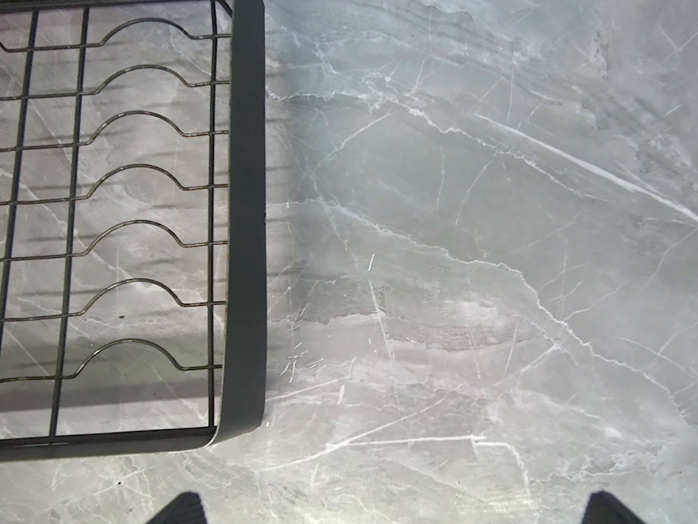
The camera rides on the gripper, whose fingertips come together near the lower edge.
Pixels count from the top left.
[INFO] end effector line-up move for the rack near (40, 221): 24.8 cm left, 1.7 cm up
